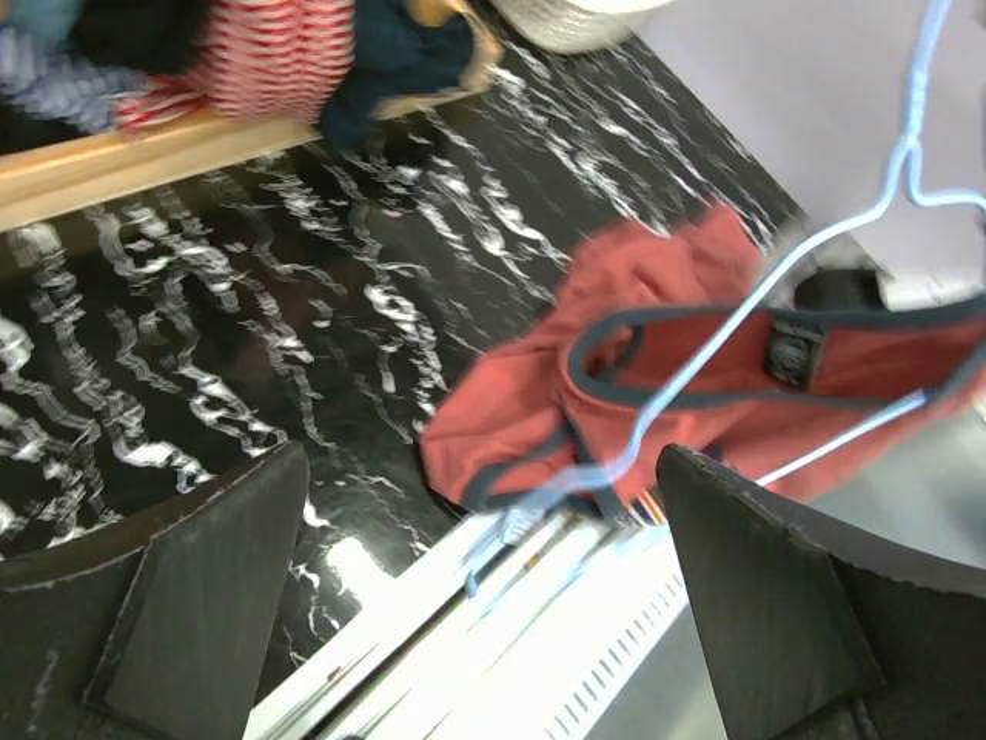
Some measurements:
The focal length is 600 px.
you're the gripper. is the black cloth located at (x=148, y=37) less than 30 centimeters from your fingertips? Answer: no
